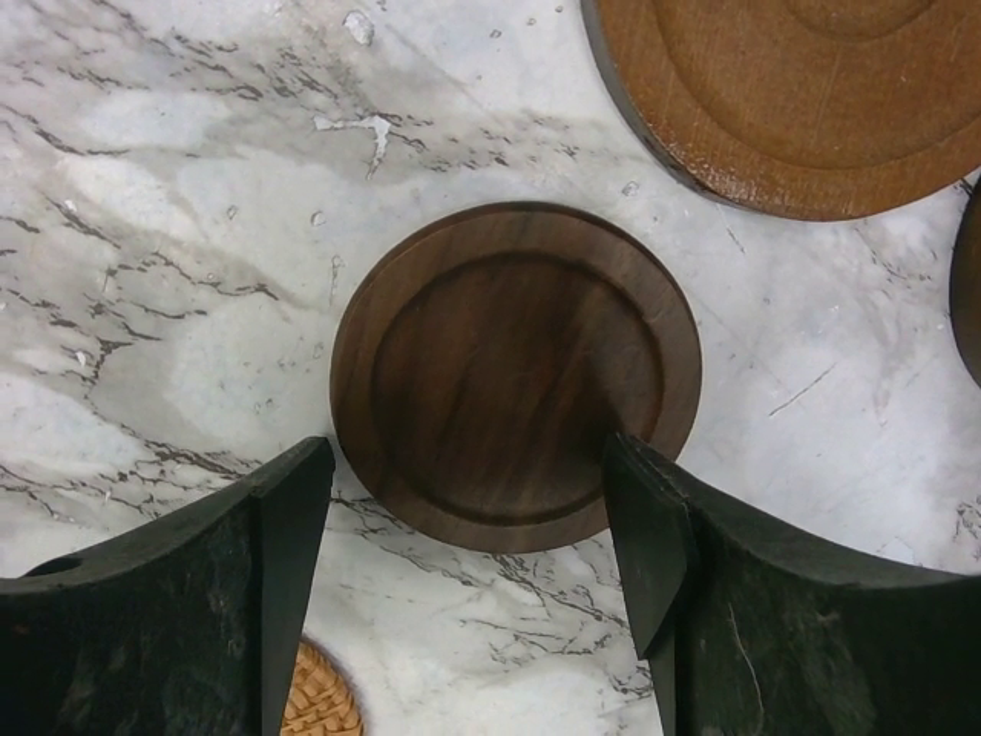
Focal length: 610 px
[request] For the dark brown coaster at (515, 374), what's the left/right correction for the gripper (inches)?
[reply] 0.5 right
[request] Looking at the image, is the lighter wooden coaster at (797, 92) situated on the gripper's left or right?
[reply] right
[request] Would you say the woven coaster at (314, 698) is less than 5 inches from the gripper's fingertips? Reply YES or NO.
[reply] YES
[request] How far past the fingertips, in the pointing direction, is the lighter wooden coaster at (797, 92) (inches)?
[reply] 1.6
